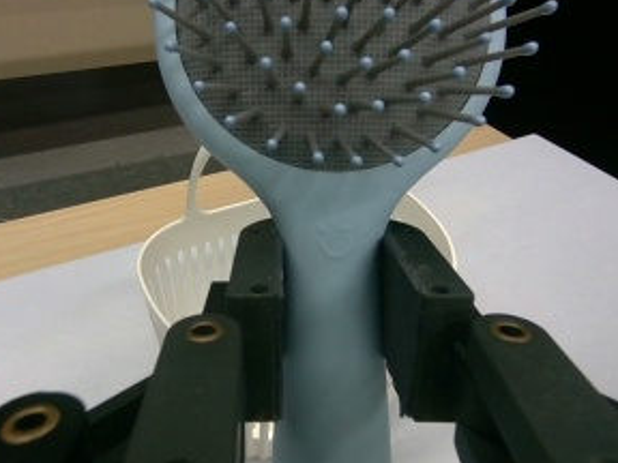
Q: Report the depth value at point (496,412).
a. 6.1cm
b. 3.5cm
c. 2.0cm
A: a
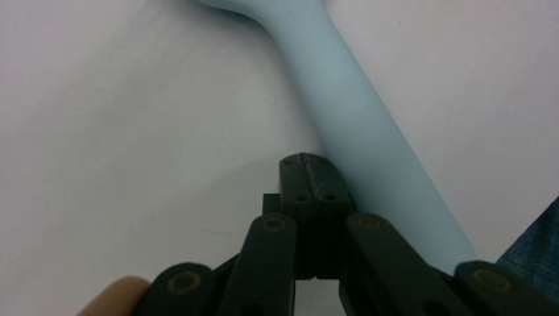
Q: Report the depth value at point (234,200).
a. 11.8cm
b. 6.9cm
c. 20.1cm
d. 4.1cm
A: a
